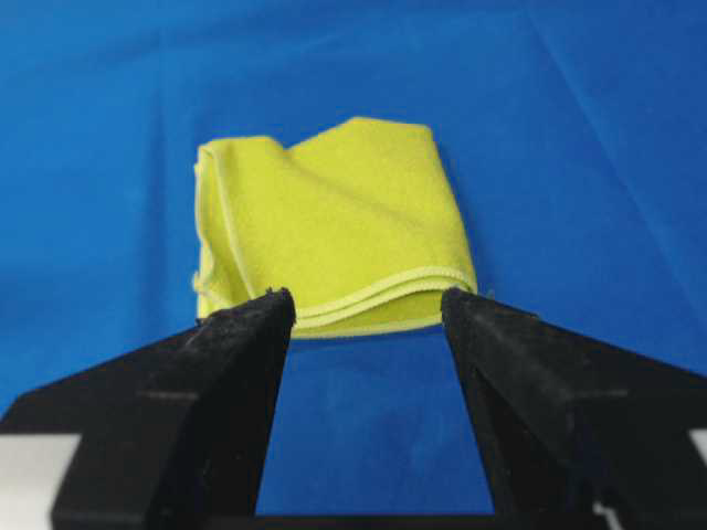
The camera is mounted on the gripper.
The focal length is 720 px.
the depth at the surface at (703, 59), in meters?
Approximately 0.472 meters.

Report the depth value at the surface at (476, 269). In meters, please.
Approximately 0.385 meters.

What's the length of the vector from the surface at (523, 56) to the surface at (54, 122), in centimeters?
Approximately 33.2 centimeters.

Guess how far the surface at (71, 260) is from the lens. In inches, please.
Approximately 16.6 inches.

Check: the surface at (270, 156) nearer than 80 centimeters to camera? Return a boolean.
True

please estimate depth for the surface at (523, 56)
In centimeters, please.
Approximately 49.8 centimeters.

